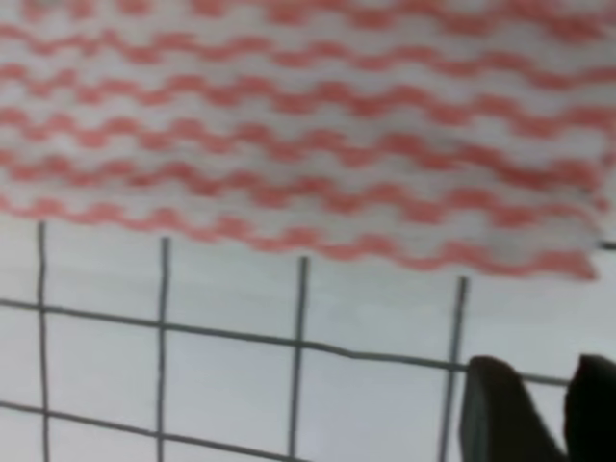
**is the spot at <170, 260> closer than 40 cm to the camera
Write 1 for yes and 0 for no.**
1

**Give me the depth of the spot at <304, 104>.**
The depth is 17.9 cm.

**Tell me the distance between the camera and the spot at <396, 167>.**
That's 17.5 cm.

